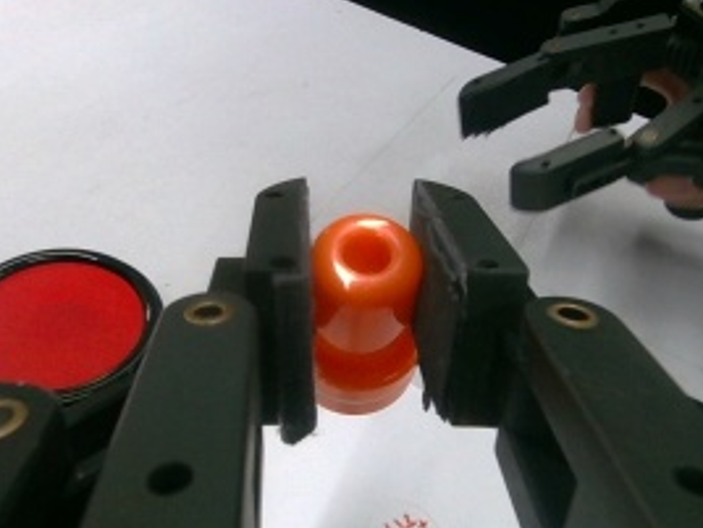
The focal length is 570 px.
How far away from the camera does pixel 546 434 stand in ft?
0.25

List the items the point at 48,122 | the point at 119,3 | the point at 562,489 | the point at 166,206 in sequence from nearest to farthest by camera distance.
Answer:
the point at 562,489
the point at 166,206
the point at 48,122
the point at 119,3

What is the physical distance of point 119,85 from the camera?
31.5 centimetres

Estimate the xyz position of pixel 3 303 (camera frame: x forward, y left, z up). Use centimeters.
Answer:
(18.3, 11.6, -1.3)

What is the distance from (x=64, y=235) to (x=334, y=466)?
5.63 inches

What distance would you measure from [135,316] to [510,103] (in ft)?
0.58

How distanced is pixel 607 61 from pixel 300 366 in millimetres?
224

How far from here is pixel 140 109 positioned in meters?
0.30

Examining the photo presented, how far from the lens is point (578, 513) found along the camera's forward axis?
61 mm

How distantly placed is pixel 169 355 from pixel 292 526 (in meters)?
0.12

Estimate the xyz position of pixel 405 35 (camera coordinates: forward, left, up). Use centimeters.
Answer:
(46.1, -4.2, 18.1)

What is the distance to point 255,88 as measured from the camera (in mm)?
349

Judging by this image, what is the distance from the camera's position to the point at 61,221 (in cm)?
23.2

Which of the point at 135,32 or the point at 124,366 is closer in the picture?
the point at 124,366

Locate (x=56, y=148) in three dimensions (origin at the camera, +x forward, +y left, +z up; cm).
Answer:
(26.5, 14.1, 5.5)

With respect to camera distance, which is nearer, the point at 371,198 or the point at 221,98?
the point at 371,198

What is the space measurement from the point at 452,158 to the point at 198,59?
0.17 metres

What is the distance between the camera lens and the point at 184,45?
0.37m

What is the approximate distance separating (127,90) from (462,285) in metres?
0.29

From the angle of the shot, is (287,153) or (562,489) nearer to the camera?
(562,489)

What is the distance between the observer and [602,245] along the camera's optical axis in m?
0.32

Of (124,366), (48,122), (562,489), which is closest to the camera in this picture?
(562,489)

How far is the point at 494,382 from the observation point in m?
0.09
